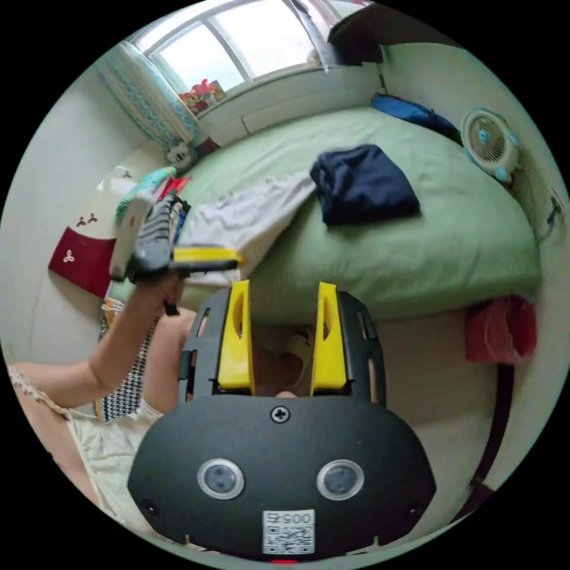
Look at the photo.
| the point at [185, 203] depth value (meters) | 0.67 |
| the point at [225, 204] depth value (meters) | 0.57 |
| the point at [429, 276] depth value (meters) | 0.25 |
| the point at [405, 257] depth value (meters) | 0.27 |
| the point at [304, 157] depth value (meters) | 0.52 |
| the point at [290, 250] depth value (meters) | 0.35 |
